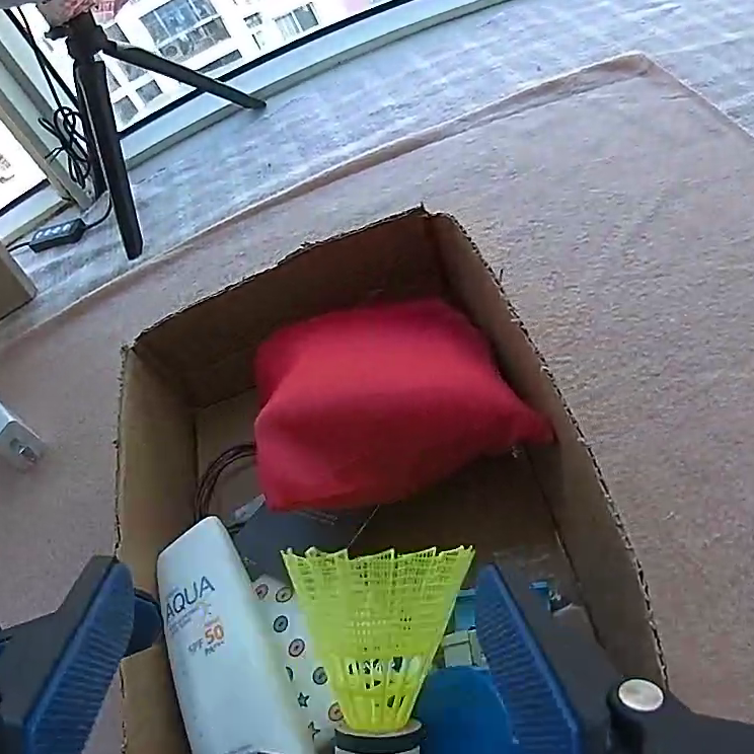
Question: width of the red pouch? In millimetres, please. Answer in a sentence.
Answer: The true width of the red pouch is 93 mm.

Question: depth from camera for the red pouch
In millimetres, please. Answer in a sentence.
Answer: From where the picture was taken, the red pouch is about 217 mm away.

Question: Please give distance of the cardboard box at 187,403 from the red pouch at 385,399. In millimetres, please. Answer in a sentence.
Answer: Taking depth into account, the cardboard box at 187,403 and the red pouch at 385,399 are 146 mm apart.

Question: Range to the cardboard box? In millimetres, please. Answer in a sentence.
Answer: The photo places the cardboard box at a depth of 332 mm.

